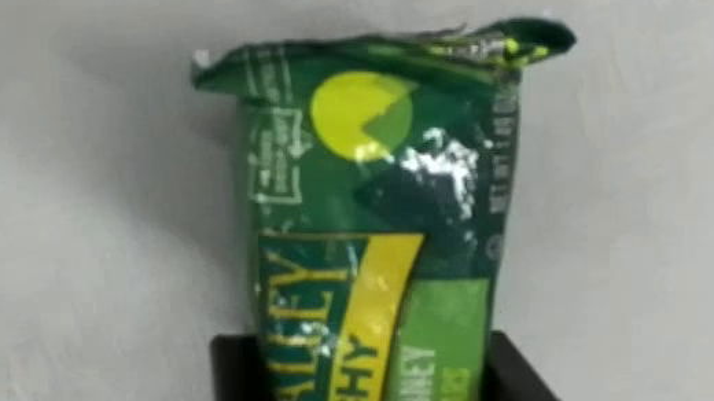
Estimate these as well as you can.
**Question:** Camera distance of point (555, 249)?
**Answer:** 20.1 centimeters

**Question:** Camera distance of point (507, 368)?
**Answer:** 15.9 centimeters

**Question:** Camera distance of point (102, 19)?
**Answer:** 17.6 centimeters

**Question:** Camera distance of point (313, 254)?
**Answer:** 14.6 centimeters

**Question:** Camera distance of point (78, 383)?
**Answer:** 18.8 centimeters

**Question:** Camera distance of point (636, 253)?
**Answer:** 20.4 centimeters

